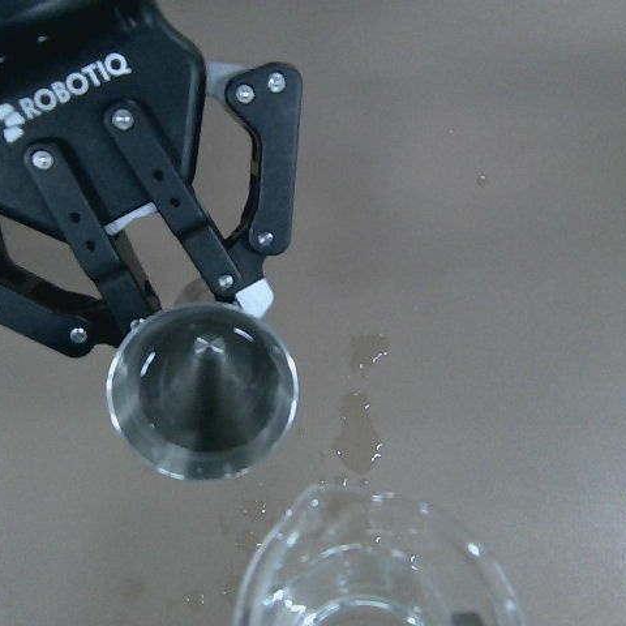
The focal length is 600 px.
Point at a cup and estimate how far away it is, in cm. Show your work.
Pixel: (355, 557)
Opposite edges: (254, 556), (491, 556)
Apparent span = 491 − 254 = 237 px
True span ≈ 14.0 cm
Distance = focal length × true span ÷ apparent span = 600 × 14.0 ÷ 237 = 35.4 cm
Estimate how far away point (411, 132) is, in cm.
38.7
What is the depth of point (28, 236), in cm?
36.0
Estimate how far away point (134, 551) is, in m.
0.343
